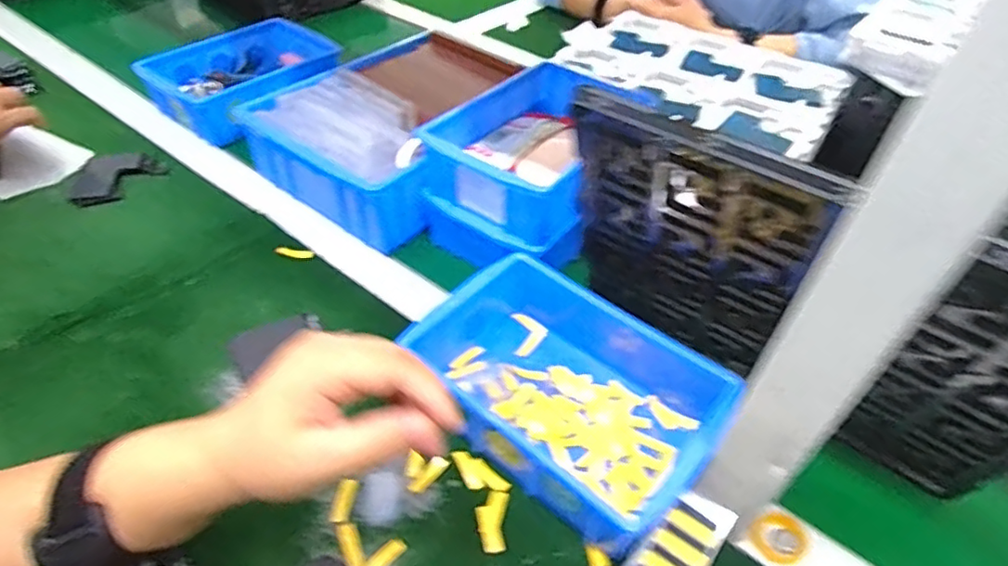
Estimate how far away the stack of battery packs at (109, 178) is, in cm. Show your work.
Opposite edges: (68, 188), (169, 169)
Real size ≈ 10.7 cm
Size in the image = √((169 - 68)² + (188 - 169)²) = 103 px
Focal length ≈ 600 px
Depth = focal length × real size / size in the image = 600 × 10.7 / 103 = 62.3 cm
